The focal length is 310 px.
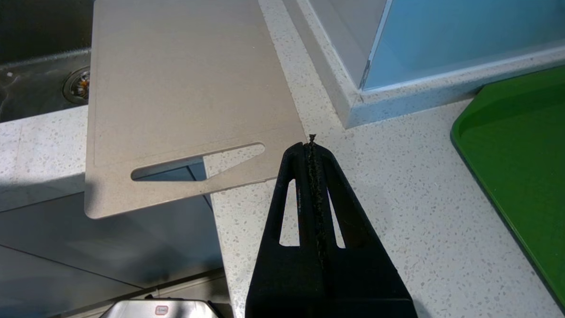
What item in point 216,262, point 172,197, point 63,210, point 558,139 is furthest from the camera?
point 216,262

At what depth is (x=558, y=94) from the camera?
0.380m

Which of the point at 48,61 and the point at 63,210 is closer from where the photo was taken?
the point at 63,210

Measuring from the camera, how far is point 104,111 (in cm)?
37.4

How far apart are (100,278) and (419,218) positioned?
2.523ft

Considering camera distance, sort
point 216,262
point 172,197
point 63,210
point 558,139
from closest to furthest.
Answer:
point 172,197
point 558,139
point 63,210
point 216,262

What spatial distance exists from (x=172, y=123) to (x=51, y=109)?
1.568 feet

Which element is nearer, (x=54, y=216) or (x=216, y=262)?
(x=54, y=216)

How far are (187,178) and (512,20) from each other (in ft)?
1.233

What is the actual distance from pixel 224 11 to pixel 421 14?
296mm

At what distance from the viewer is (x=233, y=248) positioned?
0.294 m

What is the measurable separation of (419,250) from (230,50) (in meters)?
0.335

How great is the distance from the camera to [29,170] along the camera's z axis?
0.340 metres

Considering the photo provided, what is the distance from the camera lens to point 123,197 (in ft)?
1.051

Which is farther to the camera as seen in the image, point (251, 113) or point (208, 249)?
point (208, 249)

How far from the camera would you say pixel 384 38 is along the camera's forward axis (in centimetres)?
27.4

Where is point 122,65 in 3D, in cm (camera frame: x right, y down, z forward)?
(-21.7, -12.6, 41.0)

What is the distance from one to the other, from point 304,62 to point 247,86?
0.276ft

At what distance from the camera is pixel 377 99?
0.335 meters

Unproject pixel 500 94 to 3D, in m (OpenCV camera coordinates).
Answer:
(0.257, -0.076, 0.360)

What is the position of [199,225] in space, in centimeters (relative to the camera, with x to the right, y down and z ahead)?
(-16.3, 13.1, 59.6)

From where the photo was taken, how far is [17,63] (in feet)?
2.318

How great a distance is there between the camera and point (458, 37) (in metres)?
0.301
